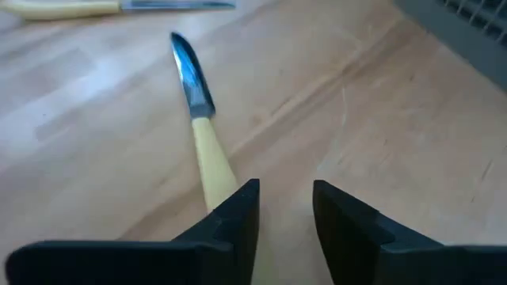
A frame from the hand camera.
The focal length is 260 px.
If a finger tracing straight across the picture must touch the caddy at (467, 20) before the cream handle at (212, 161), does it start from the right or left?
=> right
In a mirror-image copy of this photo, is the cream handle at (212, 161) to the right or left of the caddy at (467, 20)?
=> right
